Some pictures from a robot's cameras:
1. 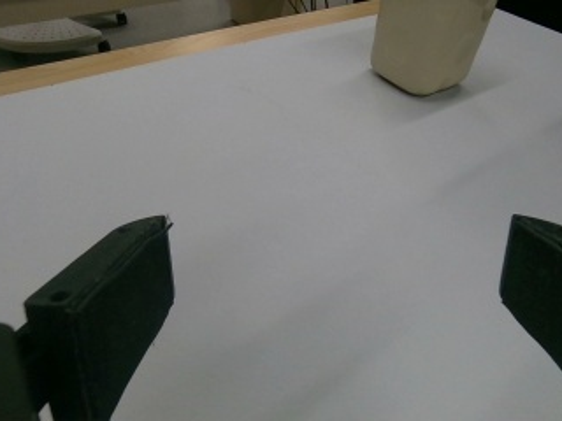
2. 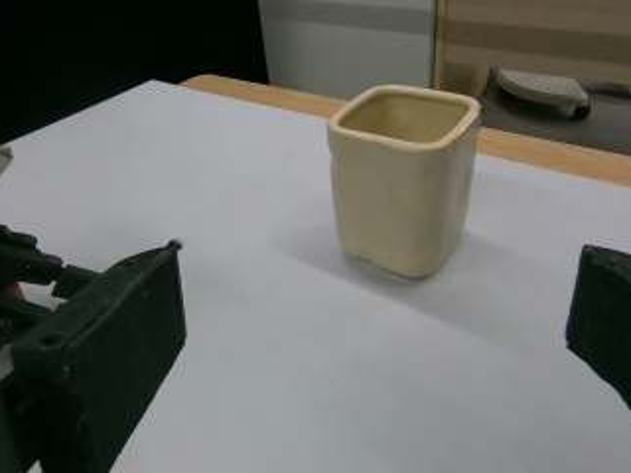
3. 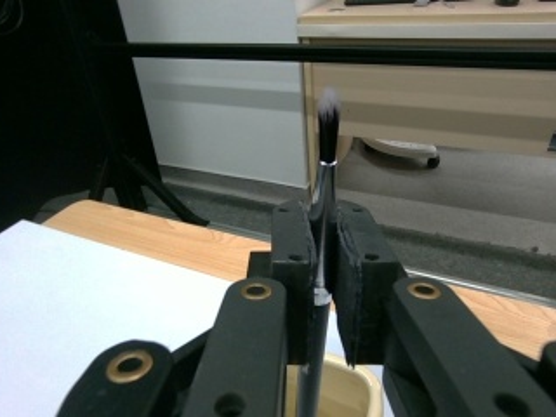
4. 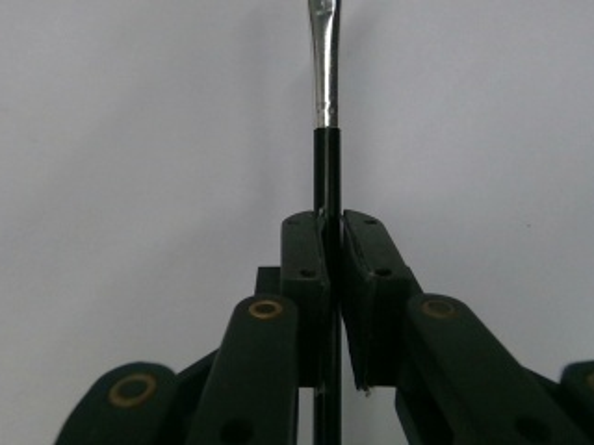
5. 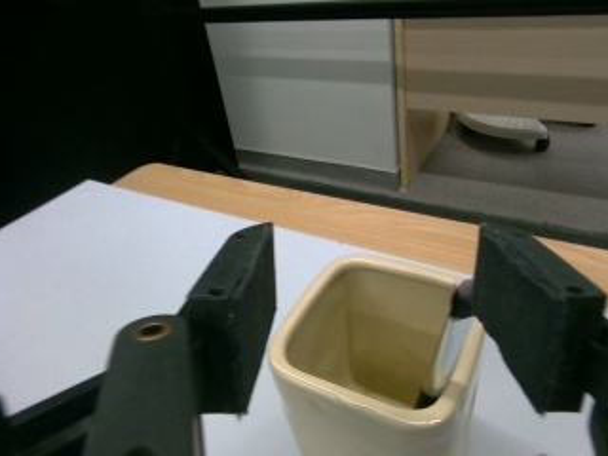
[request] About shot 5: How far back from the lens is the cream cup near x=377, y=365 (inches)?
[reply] ~9.7 inches.
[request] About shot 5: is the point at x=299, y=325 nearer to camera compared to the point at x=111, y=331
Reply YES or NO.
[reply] YES.
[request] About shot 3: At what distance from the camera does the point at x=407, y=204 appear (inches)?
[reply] ~62.0 inches.
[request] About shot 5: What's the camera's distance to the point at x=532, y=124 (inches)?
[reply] ~63.4 inches.
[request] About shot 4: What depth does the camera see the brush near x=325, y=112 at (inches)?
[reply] ~3.8 inches.
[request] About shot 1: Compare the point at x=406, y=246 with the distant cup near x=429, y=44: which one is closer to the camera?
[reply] The point at x=406, y=246.
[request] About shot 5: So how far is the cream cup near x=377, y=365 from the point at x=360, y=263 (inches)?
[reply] ~3.0 inches.
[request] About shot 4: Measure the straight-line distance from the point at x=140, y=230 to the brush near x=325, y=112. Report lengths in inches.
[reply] ~3.0 inches.
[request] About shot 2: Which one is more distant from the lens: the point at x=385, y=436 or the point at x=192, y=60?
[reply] The point at x=192, y=60.
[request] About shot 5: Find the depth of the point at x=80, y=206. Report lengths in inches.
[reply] ~21.5 inches.
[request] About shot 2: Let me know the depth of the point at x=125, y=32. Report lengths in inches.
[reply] ~54.9 inches.
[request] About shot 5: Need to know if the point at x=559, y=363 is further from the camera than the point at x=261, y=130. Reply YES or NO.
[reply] NO.
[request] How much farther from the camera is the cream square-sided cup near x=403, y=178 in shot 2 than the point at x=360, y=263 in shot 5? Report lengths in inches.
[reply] 1.3 inches.
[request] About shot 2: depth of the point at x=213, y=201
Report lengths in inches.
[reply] ~16.0 inches.
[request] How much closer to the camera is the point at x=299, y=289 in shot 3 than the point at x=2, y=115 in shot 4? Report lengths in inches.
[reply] 2.5 inches.
